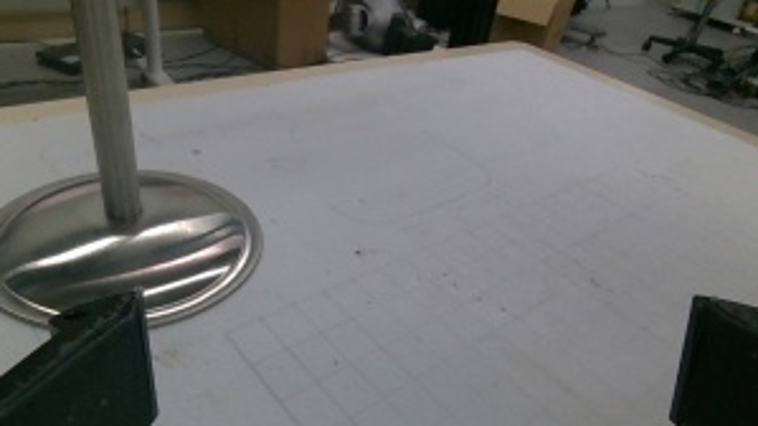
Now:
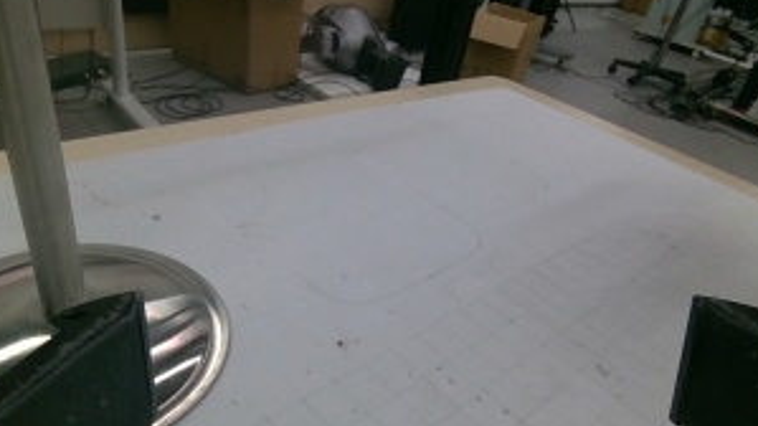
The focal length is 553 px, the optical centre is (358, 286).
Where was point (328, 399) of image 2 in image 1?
[346, 293]
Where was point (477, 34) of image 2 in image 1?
[507, 10]
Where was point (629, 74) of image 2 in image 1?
[665, 51]
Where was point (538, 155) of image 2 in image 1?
[552, 109]
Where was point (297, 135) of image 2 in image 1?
[323, 88]
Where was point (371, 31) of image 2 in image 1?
[399, 9]
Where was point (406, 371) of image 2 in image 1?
[416, 275]
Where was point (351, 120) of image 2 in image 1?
[374, 76]
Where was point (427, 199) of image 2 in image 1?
[442, 143]
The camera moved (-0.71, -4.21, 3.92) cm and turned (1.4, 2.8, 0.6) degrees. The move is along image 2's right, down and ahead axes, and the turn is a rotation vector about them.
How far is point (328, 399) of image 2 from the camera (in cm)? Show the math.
Same point in image 1: (346, 293)
Lens distortion: small
With the camera's turn undone = (346, 293) rotated by (-1.4, -2.8, -0.6) degrees = (319, 307)
Disparity in y = 307 - 399 = -92 px
Pixels from centre = 307 - 286 = 21 px
Depth = (focal length · move down - pixels from centre · move ahead) / disparity = (553 · (-4.21) - 21 · 3.92) / (-92) = (-2328.13 - 82.32) / (-92) = -2410.45 / (-92) = 26.2 cm
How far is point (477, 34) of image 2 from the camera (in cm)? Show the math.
Same point in image 1: (507, 10)
Lens distortion: small
With the camera's turn undone = (507, 10) rotated by (-1.4, -2.8, -0.6) degrees = (474, 28)
Disparity in y = 28 - 34 = -6 px, too small to triangulate
Depth by eye ≈ 252.9 cm
